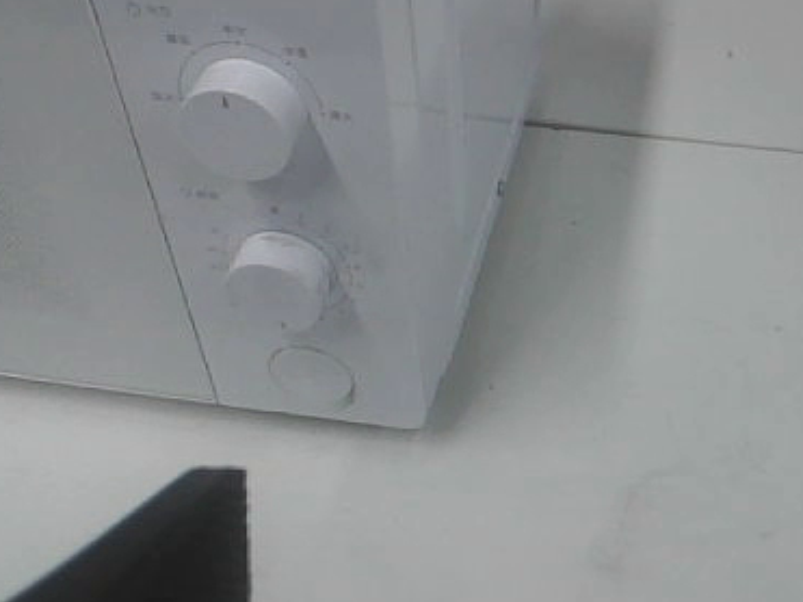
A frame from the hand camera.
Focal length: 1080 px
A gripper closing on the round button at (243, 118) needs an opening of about 3 cm.
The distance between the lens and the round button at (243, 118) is 33 cm.
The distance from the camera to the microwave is 34 cm.
